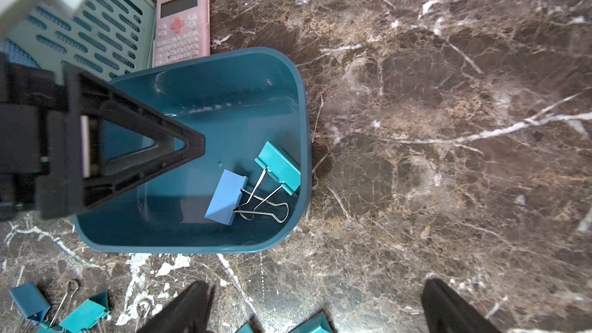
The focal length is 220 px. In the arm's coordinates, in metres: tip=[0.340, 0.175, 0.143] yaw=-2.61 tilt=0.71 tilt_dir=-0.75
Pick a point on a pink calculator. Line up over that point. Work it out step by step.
Pink calculator: pixel (180, 23)
Where the gripper would land: (345, 251)
Offset right in the picture ≈ -0.211 m
Offset up in the picture ≈ 0.265 m
Picture right, in the arm's axes = (cos(yaw), sin(yaw)) = (cos(-2.61), sin(-2.61)) = (-0.862, -0.507)
Picture up, in the arm's axes = (-sin(yaw), cos(yaw)) = (0.507, -0.862)
Move = offset right · picture right + offset up · picture up = -0.211 · (-0.862, -0.507) + 0.265 · (0.507, -0.862) = (0.316, -0.121) m
Target = tip + move = (0.340, 0.175) + (0.316, -0.121) = (0.656, 0.054) m
Length of the move = √(0.316² + (-0.121)²) = 0.338 m
Lined up already (within 0.02 m)? 0.338 ≥ 0.02, so no
